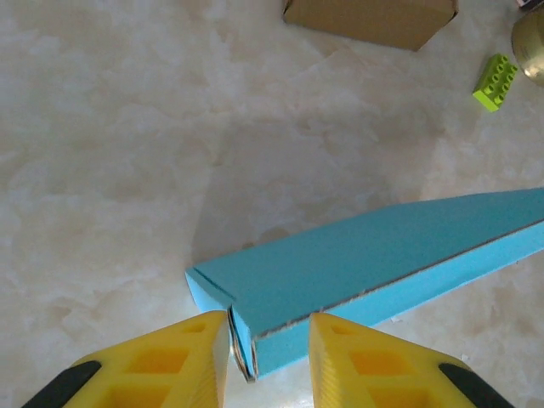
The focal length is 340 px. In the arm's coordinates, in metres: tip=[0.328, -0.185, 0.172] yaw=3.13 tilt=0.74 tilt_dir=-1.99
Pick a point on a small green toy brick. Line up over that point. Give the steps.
Small green toy brick: pixel (495, 82)
Where the gripper would land: (269, 328)
Error right in the image: about 0.304 m
Error up in the image: about 0.221 m
Image right, in the arm's axes = (cos(yaw), sin(yaw)) = (cos(3.13), sin(3.13)) = (-1.000, 0.012)
Image up, in the arm's axes = (-sin(yaw), cos(yaw)) = (-0.012, -1.000)
Move = error right * image right + error up * image up = 0.304 * (-1.000, 0.012) + 0.221 * (-0.012, -1.000) = (-0.307, -0.217) m
Target = tip + move = (0.328, -0.185) + (-0.307, -0.217) = (0.021, -0.402) m
Distance to move = sqrt((-0.307)^2 + (-0.217)^2) = 0.376 m
Lined up before the move (within 0.02 m)? 0.376 >= 0.02, so no
